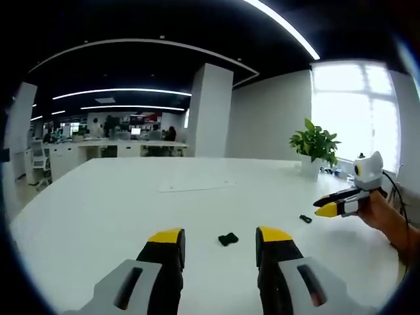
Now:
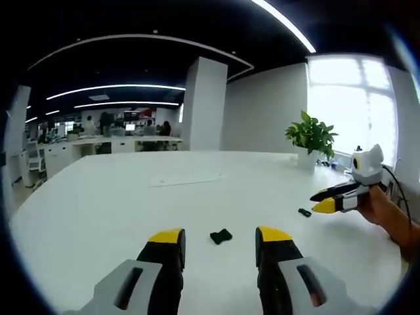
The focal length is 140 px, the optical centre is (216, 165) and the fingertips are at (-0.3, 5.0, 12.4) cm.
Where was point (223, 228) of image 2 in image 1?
[230, 232]
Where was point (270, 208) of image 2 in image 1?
[273, 213]
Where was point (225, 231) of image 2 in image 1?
[232, 235]
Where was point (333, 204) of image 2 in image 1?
[335, 208]
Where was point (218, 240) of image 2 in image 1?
[226, 242]
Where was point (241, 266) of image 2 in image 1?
[244, 268]
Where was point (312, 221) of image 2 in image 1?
[314, 226]
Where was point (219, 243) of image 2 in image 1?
[226, 245]
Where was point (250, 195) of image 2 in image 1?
[254, 201]
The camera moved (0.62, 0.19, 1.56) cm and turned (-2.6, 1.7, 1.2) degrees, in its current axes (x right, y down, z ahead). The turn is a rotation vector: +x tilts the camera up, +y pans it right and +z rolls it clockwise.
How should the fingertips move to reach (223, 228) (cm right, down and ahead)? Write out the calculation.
In image 1: (230, 232)
Lens distortion: small
Without the rotation = (230, 232) rotated by (2.6, -1.7, -1.2) degrees = (227, 224)
Parallax in x = 227 - 223 = 4 px, too small to triangulate
Estimated depth: about 20.5 cm
Right of the camera: about 1.1 cm
Down from the camera: about 10.0 cm
From the fingertips = (right, down, depth) - fingertips = (1.1, 10.0, 20.5) - (-0.3, 5.0, 12.4) = (1.4, 5.0, 8.1) cm
Between the fingers? no
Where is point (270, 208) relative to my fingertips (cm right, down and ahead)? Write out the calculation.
In image 1: (273, 213)
Lens distortion: small
Without the rotation = (273, 213) rotated by (2.6, -1.7, -1.2) degrees = (268, 204)
Parallax in y = 204 - 208 = -4 px, too small to triangulate
Estimated depth: about 27.4 cm
Right of the camera: about 11.7 cm
Down from the camera: about 9.2 cm
From the fingertips = (right, down, depth) - fingertips = (11.7, 9.2, 27.4) - (-0.3, 5.0, 12.4) = (12.0, 4.2, 15.0) cm
Between the fingers? no
